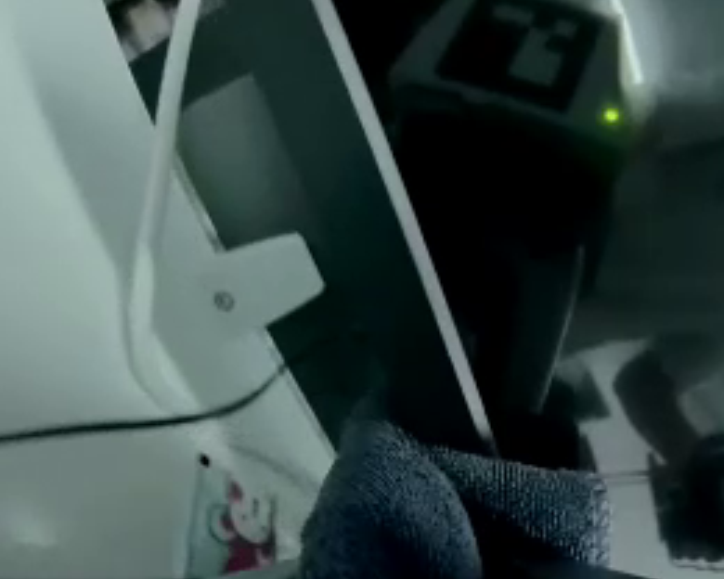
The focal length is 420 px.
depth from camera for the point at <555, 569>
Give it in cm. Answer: 7.6 cm
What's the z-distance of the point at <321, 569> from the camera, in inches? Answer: 3.0 in
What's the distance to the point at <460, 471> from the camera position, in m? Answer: 0.093 m
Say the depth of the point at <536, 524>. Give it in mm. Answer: 85 mm
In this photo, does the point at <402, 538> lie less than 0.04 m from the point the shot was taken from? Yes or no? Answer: no
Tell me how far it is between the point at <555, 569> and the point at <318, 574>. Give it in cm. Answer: 5.3 cm
